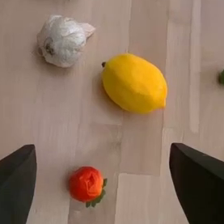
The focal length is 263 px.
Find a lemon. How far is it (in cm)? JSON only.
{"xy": [133, 83], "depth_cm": 24.1}
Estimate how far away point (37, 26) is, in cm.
27.5
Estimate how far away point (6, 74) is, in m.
0.259
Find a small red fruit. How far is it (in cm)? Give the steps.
Position in the image: (87, 184)
Edge pixels: (68, 183), (103, 183)
Size in the image = 103 - 68 = 35 px
Actual size ≈ 3.1 cm
Depth = focal length · actual size / size in the image = 263 · 3.1 / 35 = 23.3 cm
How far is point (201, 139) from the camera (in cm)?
29.9
